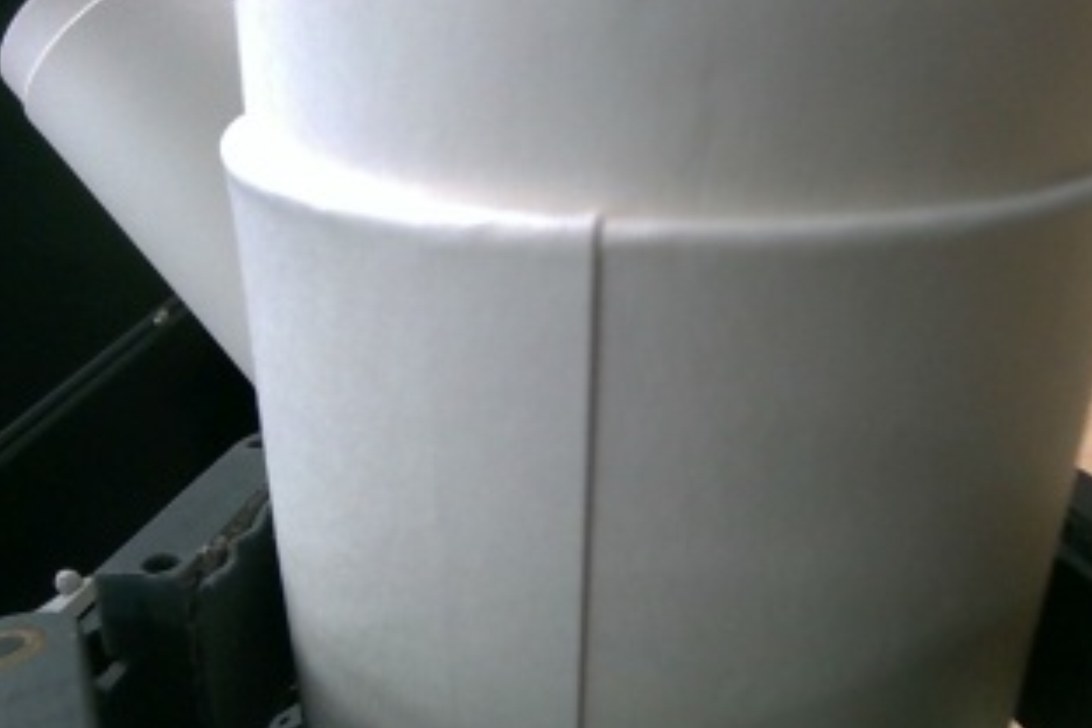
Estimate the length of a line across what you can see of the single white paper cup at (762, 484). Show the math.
Real size ≈ 6.5 cm
Edge pixels: (270, 473), (1064, 492)
Apparent size = √((1064 - 270)² + (492 - 473)²) = 794 px
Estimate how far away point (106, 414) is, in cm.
123.1
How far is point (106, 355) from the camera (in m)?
1.232
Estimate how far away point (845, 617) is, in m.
0.054
